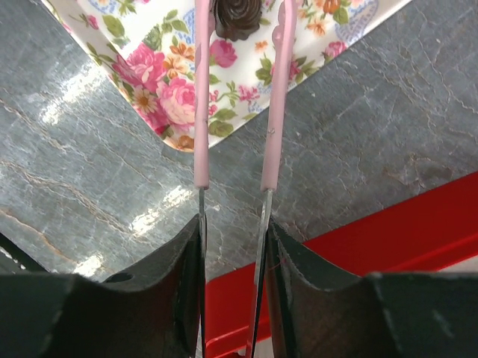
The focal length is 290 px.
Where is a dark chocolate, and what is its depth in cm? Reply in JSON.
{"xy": [234, 19], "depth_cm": 15.6}
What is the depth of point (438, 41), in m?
0.177
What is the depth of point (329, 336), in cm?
5.2
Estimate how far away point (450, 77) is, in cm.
18.5
